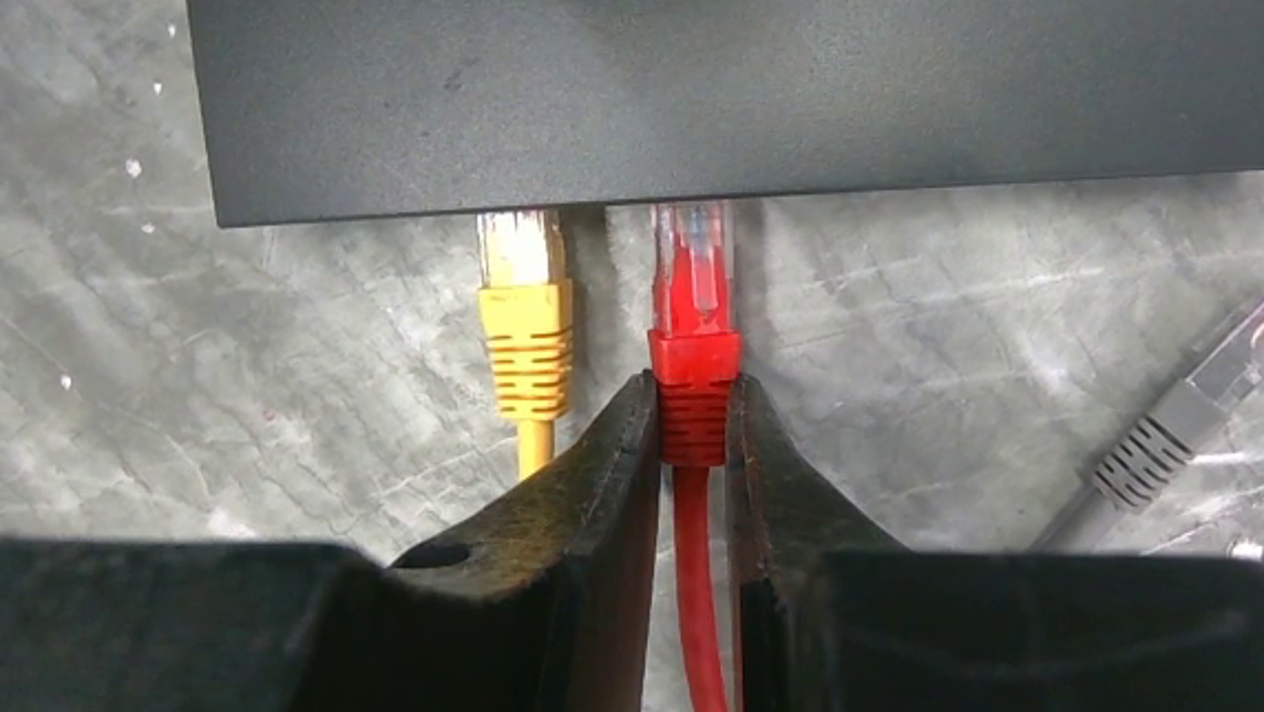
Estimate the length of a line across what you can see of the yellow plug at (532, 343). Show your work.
Actual size ≈ 1.3 cm
Edges: (490, 345), (572, 343)
Size in the image = √((572 − 490)² + (345 − 343)²) = 82 px
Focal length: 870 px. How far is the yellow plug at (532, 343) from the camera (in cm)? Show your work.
Distance from the camera = focal length × actual size ÷ size in the image = 870 × 1.3 ÷ 82 = 13.8 cm
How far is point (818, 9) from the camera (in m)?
0.117
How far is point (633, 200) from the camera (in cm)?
12.3
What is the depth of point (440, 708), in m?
0.047
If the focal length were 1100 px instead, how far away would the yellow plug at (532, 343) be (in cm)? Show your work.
Distance from the camera = focal length × actual size ÷ size in the image = 1100 × 1.3 ÷ 82 = 17.4 cm
